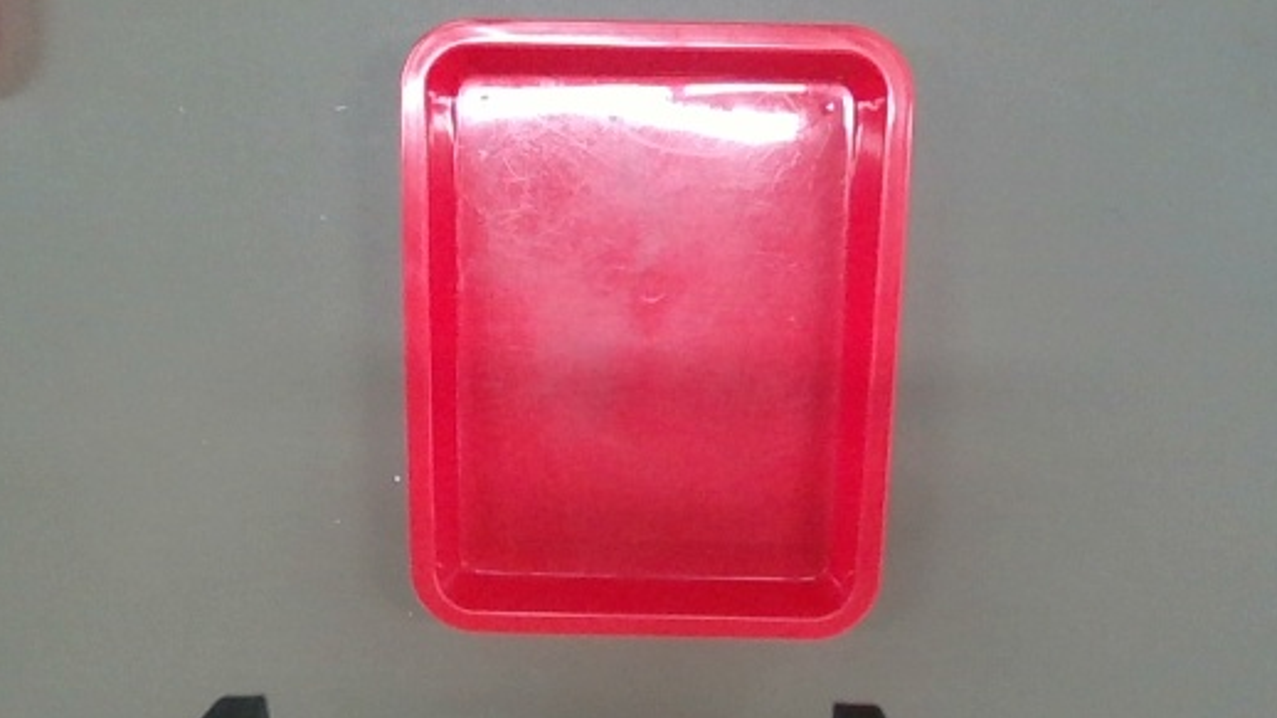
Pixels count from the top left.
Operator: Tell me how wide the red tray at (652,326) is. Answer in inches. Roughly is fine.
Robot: I'd put it at 10 inches.
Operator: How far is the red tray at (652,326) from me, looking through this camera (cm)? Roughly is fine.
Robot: Close to 54 centimetres.
